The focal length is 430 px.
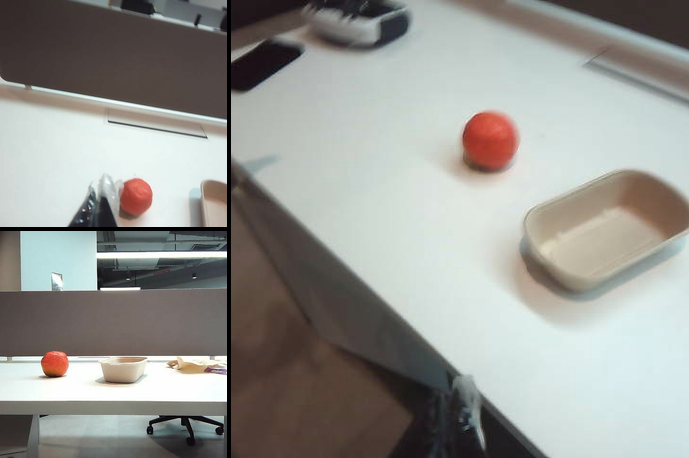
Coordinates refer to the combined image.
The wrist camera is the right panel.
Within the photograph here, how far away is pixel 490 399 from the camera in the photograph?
0.38 m

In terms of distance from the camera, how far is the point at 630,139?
0.62m

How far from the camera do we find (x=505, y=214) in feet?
1.73

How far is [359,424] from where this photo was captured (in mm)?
1103

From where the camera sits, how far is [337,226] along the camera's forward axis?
0.53m

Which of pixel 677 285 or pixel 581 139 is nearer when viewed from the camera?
pixel 677 285

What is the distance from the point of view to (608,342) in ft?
1.33

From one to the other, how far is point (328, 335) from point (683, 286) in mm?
958

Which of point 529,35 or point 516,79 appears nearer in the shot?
point 516,79

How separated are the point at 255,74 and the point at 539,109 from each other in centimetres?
49.5

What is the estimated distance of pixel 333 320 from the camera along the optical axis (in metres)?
1.04

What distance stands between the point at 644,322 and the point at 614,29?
674 millimetres

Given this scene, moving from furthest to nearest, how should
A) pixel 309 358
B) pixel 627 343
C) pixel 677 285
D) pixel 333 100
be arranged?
pixel 309 358
pixel 333 100
pixel 677 285
pixel 627 343

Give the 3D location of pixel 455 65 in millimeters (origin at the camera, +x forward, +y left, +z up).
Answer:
(787, 7, 296)

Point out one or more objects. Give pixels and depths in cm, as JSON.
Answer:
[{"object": "fruit", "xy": [490, 139], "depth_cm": 53.8}, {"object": "tray", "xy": [610, 227], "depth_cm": 50.1}]

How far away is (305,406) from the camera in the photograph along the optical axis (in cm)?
114.7

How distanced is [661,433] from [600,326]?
10.4cm

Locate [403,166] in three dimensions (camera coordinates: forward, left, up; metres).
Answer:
(0.600, 0.077, 0.086)
